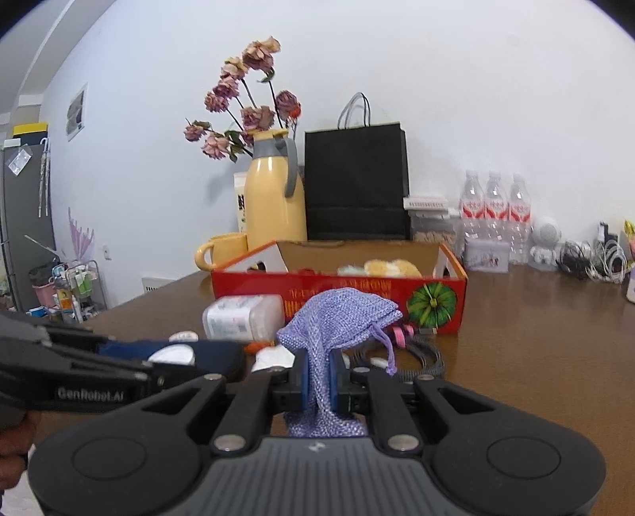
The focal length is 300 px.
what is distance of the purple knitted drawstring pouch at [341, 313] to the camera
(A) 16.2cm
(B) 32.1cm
(A) 16.2cm

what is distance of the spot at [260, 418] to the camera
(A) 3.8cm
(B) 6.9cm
(B) 6.9cm

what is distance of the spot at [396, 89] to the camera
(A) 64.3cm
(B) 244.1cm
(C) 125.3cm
(A) 64.3cm

